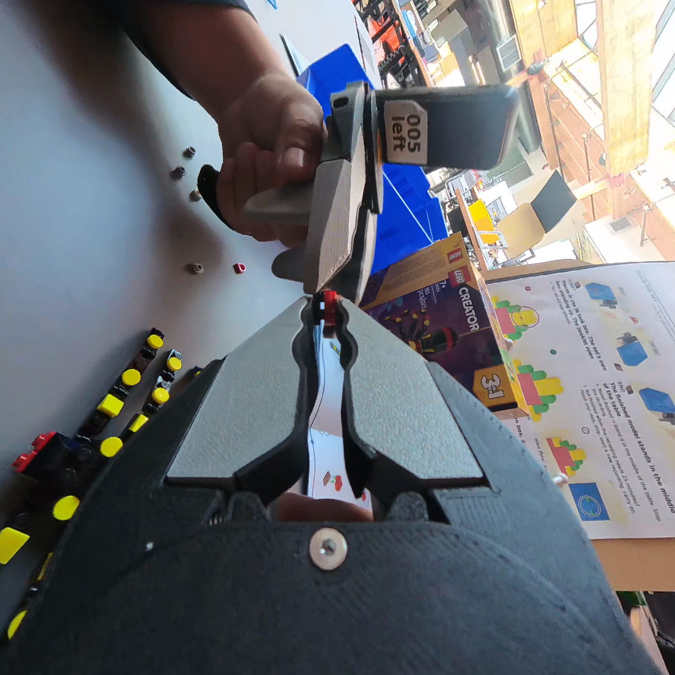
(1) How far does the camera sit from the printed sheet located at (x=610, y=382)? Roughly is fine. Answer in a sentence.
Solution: The distance between the camera and the printed sheet located at (x=610, y=382) comes out to 35 cm.
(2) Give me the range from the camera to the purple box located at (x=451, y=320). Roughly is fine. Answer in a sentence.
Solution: The image puts the purple box located at (x=451, y=320) at a depth of 33 cm.
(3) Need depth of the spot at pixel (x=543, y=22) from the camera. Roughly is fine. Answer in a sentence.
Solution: The range from the camera to the spot at pixel (x=543, y=22) is 495 cm.
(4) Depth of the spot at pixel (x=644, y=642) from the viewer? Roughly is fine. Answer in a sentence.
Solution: The image puts the spot at pixel (x=644, y=642) at a depth of 132 cm.
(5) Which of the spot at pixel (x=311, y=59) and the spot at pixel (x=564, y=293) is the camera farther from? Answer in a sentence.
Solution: Comparing how far the spot at pixel (x=311, y=59) and the spot at pixel (x=564, y=293) are from the camera, the farther is the spot at pixel (x=311, y=59).
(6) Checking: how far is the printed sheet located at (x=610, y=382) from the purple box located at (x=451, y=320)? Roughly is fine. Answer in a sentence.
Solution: The vector from the printed sheet located at (x=610, y=382) to the purple box located at (x=451, y=320) has a length of 19 cm.
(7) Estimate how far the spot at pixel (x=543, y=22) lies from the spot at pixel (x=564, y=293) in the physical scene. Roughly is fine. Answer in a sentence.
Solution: distance from the spot at pixel (x=564, y=293) to the spot at pixel (x=543, y=22) is roughly 728 cm
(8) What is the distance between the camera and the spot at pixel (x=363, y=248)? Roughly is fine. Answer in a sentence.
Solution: The depth at the spot at pixel (x=363, y=248) is 18 cm.
